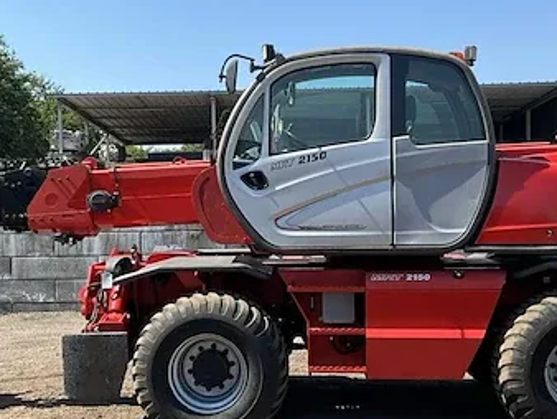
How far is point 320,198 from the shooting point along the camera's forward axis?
6.27 metres

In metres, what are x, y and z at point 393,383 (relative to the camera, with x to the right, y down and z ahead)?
(1.07, 1.62, 8.20)

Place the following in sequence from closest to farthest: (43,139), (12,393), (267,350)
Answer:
(267,350) < (12,393) < (43,139)

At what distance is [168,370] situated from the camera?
625 centimetres

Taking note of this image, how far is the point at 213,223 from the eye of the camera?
22.0 feet

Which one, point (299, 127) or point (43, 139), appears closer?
point (299, 127)

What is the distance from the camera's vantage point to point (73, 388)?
6.36m

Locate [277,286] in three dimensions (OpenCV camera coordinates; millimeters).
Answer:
(-7, 582, 6661)

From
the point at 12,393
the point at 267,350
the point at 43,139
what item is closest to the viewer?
the point at 267,350

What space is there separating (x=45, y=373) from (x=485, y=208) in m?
4.97

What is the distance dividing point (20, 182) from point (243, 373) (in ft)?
8.37

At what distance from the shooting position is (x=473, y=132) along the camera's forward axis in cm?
626

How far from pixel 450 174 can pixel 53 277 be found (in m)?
8.55

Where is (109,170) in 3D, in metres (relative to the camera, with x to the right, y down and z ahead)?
(-1.36, -0.31, 7.07)

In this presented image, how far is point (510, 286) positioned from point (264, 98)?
2270 mm

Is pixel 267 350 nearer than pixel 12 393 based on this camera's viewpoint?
Yes

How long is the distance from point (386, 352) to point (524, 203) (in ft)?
4.74

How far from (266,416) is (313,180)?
1703mm

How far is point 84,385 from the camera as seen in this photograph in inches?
250

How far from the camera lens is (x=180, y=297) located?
6.67 metres

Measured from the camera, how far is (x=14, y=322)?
12436 mm

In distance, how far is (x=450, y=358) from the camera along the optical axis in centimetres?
622

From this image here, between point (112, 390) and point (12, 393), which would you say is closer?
point (112, 390)
